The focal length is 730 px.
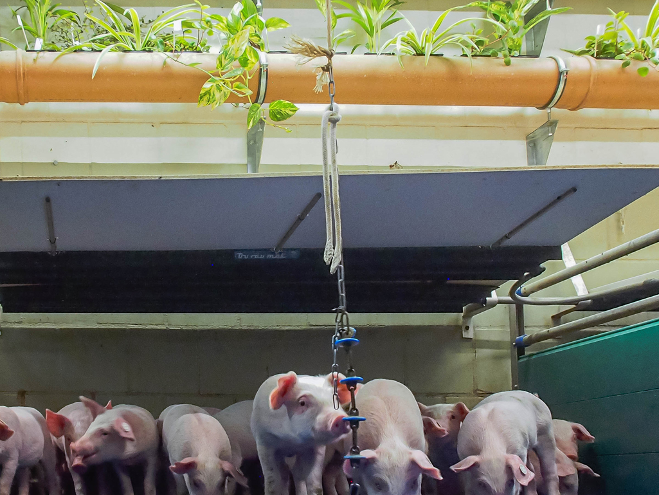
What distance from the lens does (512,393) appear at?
4.06m

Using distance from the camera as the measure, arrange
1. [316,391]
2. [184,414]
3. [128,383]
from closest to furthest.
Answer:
1. [316,391]
2. [184,414]
3. [128,383]

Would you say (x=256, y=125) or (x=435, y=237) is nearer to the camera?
(x=435, y=237)

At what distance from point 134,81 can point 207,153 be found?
0.80m

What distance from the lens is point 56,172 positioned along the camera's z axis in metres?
5.09

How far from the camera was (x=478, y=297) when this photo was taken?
4.72m

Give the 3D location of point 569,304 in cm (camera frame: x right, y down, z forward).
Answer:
(156, 37, 480)

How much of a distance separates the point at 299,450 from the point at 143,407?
201 cm

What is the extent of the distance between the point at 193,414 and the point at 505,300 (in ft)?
7.35

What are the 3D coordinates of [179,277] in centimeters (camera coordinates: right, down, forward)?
(-84, 17, 409)

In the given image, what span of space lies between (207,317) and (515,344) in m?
2.12

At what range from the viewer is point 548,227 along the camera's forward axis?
12.2 ft

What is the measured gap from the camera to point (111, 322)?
5024 mm

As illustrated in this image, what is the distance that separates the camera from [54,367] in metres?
4.88

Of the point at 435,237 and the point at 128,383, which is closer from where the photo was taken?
the point at 435,237

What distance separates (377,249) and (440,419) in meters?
1.00

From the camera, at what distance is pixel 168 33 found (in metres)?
5.04

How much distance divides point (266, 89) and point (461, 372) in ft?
7.82

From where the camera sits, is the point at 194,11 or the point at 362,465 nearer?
the point at 362,465

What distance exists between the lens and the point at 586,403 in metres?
4.19

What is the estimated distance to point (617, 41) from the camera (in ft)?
17.6

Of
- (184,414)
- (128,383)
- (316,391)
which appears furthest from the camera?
(128,383)

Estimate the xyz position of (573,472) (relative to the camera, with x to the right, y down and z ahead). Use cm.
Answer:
(130, 120, 393)
